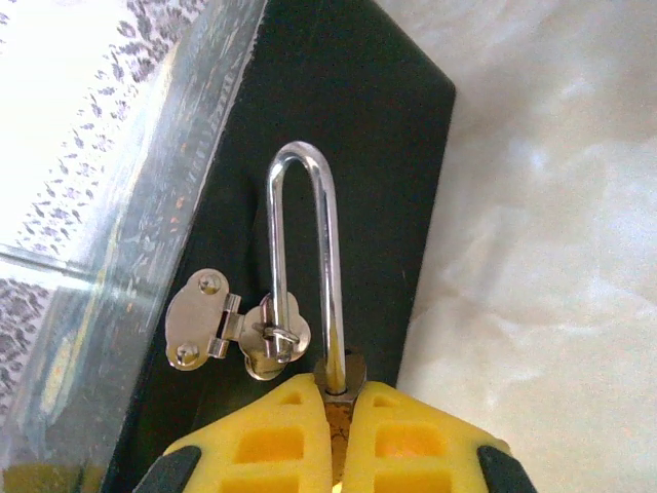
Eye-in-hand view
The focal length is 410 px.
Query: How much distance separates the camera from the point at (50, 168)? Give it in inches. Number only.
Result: 18.8
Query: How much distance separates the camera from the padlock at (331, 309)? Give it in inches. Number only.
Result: 3.4
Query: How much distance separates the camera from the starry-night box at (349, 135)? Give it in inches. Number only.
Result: 4.9
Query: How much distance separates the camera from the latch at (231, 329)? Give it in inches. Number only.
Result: 3.8
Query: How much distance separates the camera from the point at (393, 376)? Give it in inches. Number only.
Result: 5.4
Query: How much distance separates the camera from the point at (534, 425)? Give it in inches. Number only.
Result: 4.1
